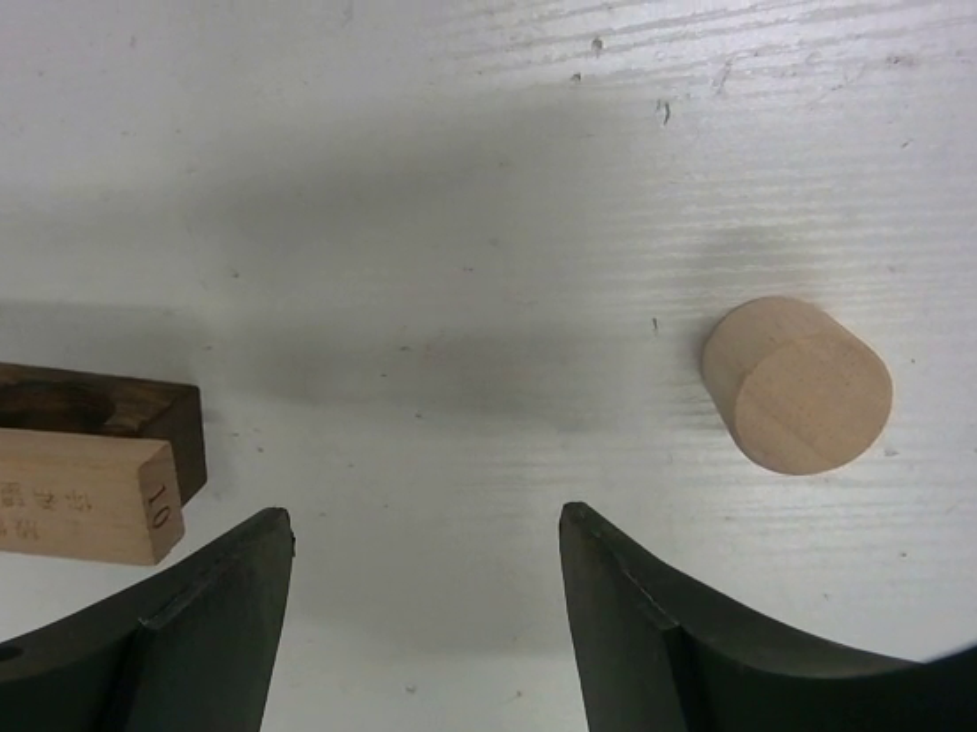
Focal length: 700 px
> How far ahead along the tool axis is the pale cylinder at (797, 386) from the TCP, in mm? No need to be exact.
approximately 9 mm
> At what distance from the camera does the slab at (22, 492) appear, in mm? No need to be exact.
approximately 150 mm
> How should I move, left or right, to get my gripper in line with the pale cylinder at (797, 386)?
right
